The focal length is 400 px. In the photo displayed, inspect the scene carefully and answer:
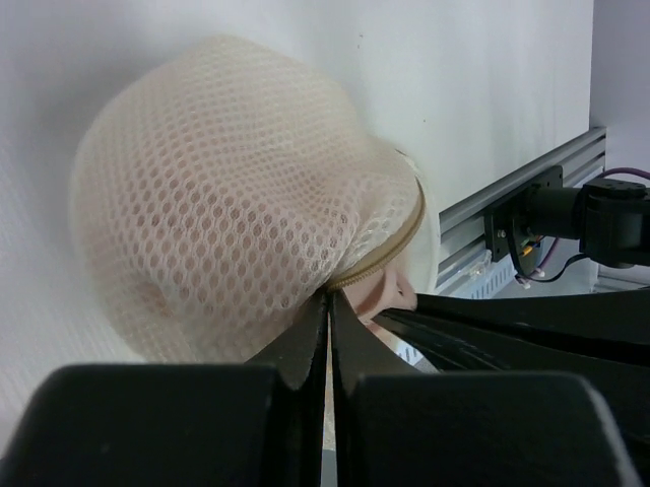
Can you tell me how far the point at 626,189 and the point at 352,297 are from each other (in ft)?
1.292

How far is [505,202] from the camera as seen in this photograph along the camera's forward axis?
0.461 metres

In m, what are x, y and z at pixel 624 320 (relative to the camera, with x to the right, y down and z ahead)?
(0.093, 0.024, 0.124)

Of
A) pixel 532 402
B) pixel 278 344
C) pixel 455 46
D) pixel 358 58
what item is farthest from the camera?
pixel 455 46

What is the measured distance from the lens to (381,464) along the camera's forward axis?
0.099 ft

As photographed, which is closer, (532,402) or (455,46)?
(532,402)

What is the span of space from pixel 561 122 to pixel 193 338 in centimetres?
60.7

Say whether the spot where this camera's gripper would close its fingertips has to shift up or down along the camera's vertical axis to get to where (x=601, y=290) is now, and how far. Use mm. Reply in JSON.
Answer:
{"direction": "down", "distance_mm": 70}

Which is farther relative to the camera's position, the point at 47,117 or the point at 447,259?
the point at 447,259

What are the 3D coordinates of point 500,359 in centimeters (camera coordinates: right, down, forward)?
(5.9, 4.0, 13.7)

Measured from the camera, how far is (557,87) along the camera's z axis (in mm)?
535

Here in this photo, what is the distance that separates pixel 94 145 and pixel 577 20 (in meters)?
0.644

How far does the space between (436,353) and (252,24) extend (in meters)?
0.216

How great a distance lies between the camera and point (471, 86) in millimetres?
404

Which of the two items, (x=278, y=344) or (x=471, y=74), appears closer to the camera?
(x=278, y=344)

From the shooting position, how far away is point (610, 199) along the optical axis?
1.331ft

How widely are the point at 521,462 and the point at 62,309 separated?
0.749ft

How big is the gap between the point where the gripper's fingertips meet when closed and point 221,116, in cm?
8.1

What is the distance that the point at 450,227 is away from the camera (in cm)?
41.6

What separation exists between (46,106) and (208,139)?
96 mm

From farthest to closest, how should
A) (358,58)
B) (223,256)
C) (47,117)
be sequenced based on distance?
(358,58), (47,117), (223,256)

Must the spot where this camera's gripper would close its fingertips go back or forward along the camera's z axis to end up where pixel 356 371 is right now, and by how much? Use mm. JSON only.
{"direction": "back", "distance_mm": 74}

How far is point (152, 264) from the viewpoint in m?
0.133

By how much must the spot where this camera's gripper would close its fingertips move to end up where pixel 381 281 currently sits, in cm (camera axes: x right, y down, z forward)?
(2.2, -0.4, 0.8)

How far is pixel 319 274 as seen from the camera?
12.8 centimetres

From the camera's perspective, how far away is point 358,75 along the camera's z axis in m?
0.301

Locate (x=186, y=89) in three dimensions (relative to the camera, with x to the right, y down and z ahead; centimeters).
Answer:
(-5.9, -6.3, 16.1)
